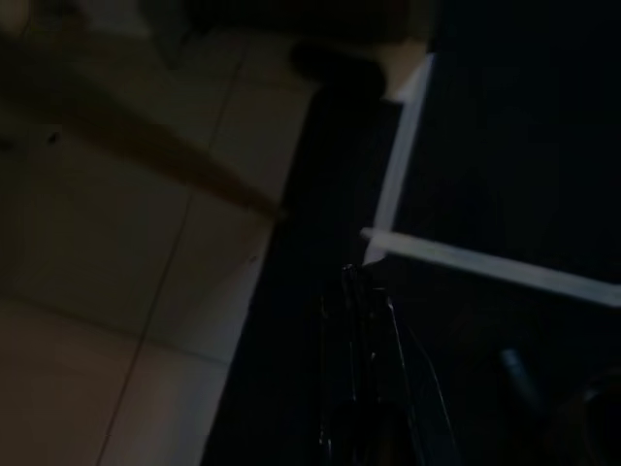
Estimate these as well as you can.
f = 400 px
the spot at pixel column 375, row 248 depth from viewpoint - 47 centimeters.
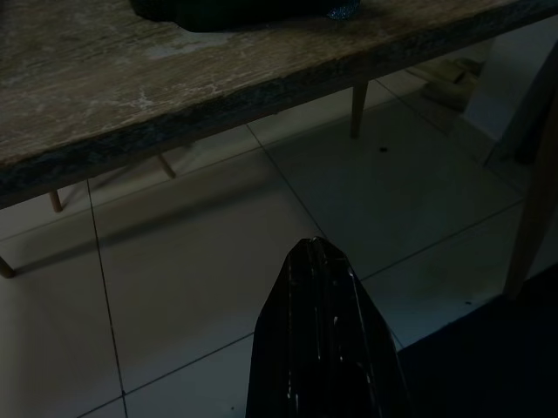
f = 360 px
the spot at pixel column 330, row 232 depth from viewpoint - 90 centimeters.
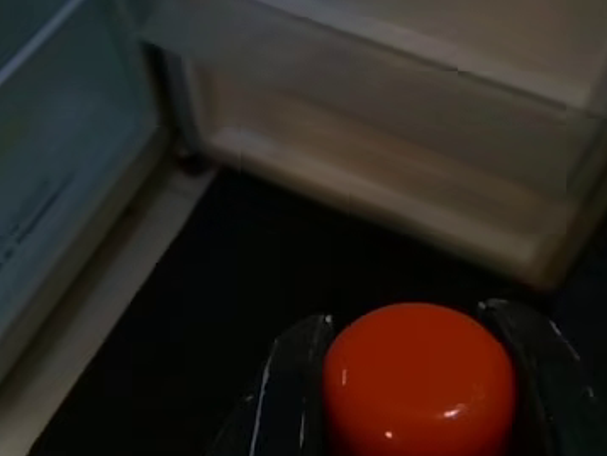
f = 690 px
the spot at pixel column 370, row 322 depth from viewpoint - 9 centimeters.
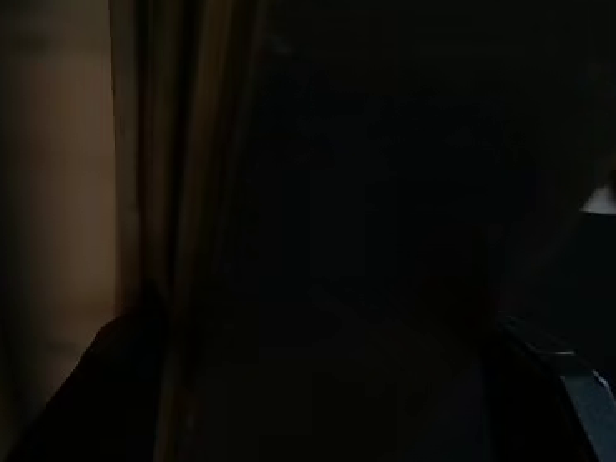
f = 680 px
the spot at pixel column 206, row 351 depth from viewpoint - 9 centimeters.
